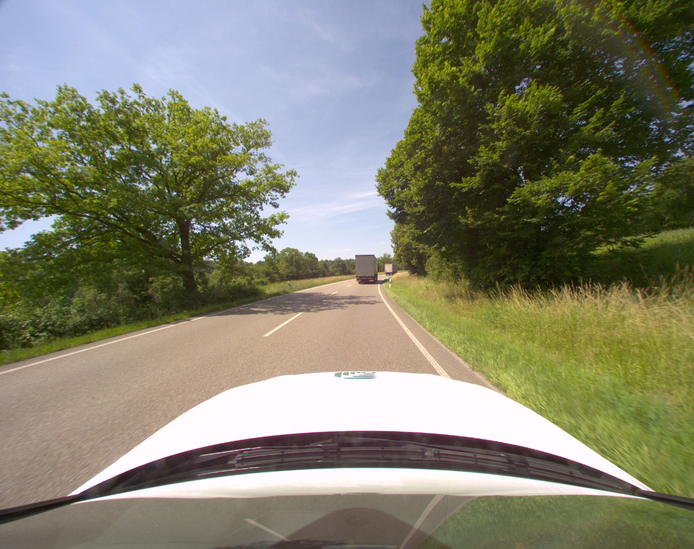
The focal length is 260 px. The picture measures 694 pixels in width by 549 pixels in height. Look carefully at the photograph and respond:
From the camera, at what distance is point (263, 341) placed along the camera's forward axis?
5960 millimetres

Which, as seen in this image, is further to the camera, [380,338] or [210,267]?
[210,267]

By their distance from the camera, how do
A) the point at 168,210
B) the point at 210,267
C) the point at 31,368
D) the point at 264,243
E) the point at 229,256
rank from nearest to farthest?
the point at 31,368, the point at 168,210, the point at 210,267, the point at 264,243, the point at 229,256

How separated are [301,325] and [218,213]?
14418 millimetres

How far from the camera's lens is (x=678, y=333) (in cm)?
363

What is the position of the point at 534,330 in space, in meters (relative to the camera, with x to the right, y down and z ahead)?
(4.21, 1.32, 5.99)

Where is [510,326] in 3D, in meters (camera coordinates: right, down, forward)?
(4.15, 1.36, 6.76)

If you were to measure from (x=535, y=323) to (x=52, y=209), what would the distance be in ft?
65.7

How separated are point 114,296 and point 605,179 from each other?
54.3 m

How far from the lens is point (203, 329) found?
753 cm

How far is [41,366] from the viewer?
459 cm

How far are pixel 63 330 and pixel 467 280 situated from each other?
721 inches

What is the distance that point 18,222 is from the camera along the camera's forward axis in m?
11.5

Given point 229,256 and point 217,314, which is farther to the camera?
point 229,256

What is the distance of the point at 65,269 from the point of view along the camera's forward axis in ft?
34.8

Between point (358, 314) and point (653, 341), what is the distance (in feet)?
23.4

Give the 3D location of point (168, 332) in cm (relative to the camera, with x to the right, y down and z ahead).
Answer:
(-505, 162, 714)

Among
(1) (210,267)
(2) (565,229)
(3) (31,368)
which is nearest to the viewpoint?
(3) (31,368)

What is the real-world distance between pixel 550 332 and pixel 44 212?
20055mm

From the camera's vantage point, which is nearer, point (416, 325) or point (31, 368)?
point (31, 368)

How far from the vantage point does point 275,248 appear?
20.0m

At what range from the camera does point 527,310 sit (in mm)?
6483

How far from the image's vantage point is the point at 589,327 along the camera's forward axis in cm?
495
